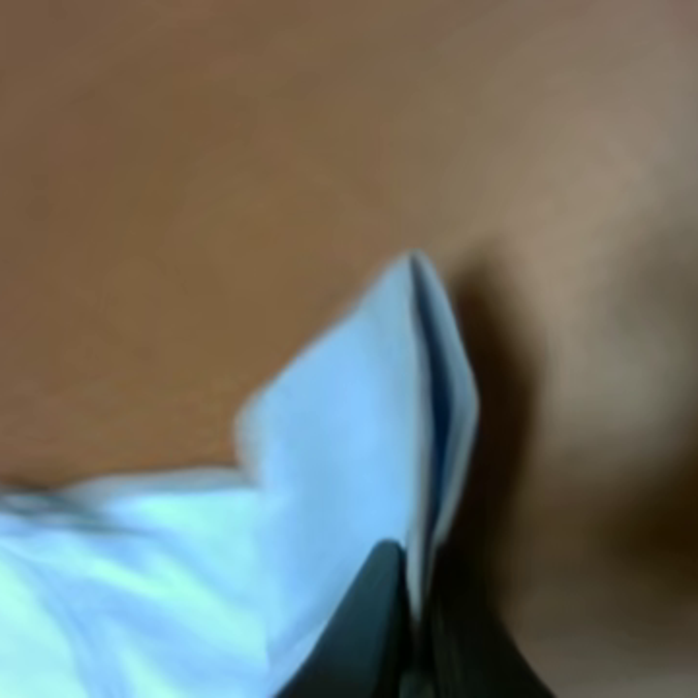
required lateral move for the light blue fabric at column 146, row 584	left
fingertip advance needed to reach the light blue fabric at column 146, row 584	4 centimeters
